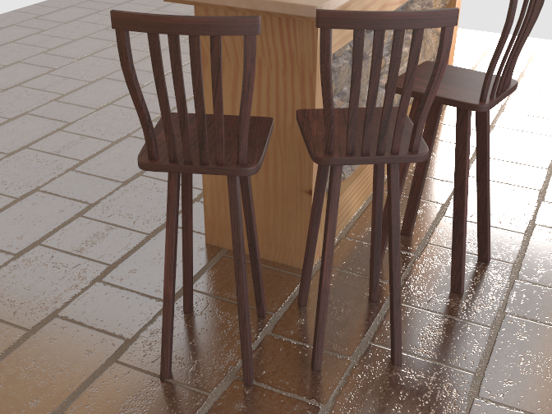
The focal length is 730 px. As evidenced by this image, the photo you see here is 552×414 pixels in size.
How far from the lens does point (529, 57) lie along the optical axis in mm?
6081

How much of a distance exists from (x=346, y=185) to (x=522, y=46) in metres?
1.09

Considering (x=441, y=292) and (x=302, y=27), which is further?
(x=441, y=292)

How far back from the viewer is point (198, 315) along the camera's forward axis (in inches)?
116

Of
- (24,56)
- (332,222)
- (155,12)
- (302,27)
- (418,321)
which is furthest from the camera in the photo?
(155,12)

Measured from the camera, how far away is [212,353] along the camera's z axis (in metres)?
2.75

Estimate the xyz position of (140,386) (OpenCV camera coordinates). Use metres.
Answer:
(-0.48, 0.64, 2.60)

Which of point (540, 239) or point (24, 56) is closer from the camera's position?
point (540, 239)

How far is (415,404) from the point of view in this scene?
2.52 meters

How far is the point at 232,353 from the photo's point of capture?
9.03 feet

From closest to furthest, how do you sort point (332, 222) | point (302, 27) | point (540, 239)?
1. point (332, 222)
2. point (302, 27)
3. point (540, 239)

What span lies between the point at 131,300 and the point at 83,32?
4203mm

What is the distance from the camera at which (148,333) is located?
9.37ft

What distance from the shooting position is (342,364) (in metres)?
2.70

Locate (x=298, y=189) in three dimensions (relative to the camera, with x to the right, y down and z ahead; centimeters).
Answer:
(10, -7, 308)

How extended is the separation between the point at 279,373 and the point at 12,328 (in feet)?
3.54

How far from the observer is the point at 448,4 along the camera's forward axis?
15.8 feet

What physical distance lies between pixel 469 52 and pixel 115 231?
12.7 ft

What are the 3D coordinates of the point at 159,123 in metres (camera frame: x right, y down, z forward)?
(-0.40, -0.28, 2.50)

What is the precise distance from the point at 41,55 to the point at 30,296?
11.3ft

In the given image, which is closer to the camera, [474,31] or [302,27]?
[302,27]

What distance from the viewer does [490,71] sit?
8.67ft

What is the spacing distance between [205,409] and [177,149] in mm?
900
